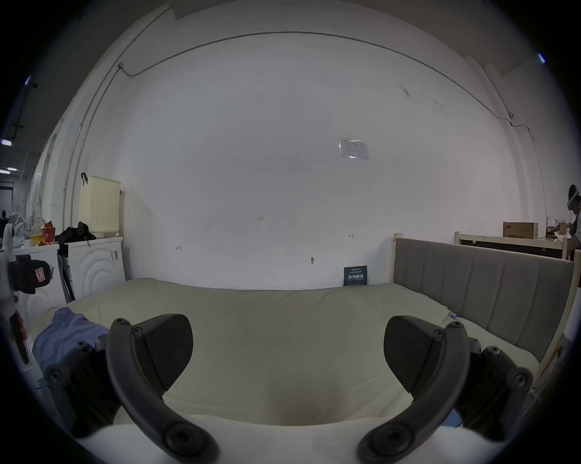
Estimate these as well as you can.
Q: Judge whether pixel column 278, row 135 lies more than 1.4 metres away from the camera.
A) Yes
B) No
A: B
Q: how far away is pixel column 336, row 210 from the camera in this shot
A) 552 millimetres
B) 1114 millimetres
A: B
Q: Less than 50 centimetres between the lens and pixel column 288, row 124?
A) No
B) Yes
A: A
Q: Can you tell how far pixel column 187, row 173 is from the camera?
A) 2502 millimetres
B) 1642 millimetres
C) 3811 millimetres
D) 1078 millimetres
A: D
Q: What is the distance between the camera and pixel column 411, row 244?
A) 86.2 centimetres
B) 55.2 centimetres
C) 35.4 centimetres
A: A
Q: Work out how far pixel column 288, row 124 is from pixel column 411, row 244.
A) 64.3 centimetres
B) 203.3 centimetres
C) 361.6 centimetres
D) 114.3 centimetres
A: D
